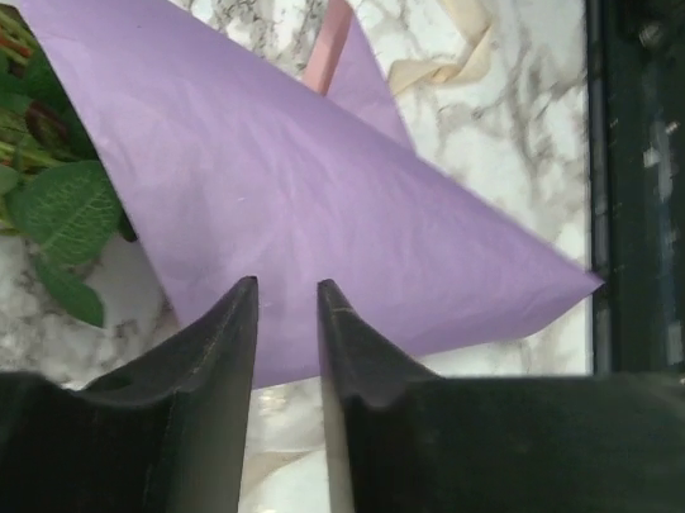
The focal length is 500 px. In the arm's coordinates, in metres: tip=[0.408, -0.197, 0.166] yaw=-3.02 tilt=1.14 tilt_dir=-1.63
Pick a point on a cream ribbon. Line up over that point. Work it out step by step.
Cream ribbon: pixel (462, 6)
Spot straight below the gripper: (203, 318)
Error right in the image ≈ 0.197 m
Error up in the image ≈ 0.253 m
Image right, in the arm's axes = (cos(yaw), sin(yaw)) = (cos(-3.02), sin(-3.02)) = (-0.993, -0.121)
Image up, in the arm's axes = (-sin(yaw), cos(yaw)) = (0.121, -0.993)
Move = error right * image right + error up * image up = 0.197 * (-0.993, -0.121) + 0.253 * (0.121, -0.993) = (-0.165, -0.275) m
New position = tip + move = (0.408, -0.197) + (-0.165, -0.275) = (0.243, -0.472) m
Length of the move = sqrt((-0.165)^2 + (-0.275)^2) = 0.321 m
Lined up to begin with (within 0.02 m)? 0.321 >= 0.02, so no
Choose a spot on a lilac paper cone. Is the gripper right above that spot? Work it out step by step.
Lilac paper cone: pixel (243, 175)
Spot straight below the gripper: (203, 318)
Error right in the image ≈ -0.003 m
Error up in the image ≈ 0.051 m
Image right, in the arm's axes = (cos(yaw), sin(yaw)) = (cos(-3.02), sin(-3.02)) = (-0.993, -0.121)
Image up, in the arm's axes = (-sin(yaw), cos(yaw)) = (0.121, -0.993)
Move = error right * image right + error up * image up = -0.003 * (-0.993, -0.121) + 0.051 * (0.121, -0.993) = (0.009, -0.050) m
New position = tip + move = (0.408, -0.197) + (0.009, -0.050) = (0.417, -0.247) m
Length of the move = sqrt(0.009^2 + (-0.050)^2) = 0.051 m
Lined up (within 0.02 m)? 0.051 >= 0.02, so no
